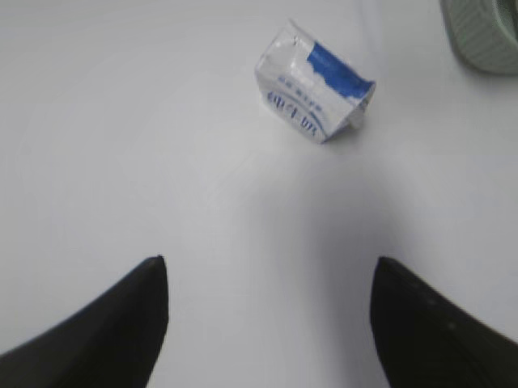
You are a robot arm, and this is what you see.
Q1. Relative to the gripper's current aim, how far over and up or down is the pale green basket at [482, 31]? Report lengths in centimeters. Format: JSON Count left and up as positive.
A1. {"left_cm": -14.7, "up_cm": 7.3}

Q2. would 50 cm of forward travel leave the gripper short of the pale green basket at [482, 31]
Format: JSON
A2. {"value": false}

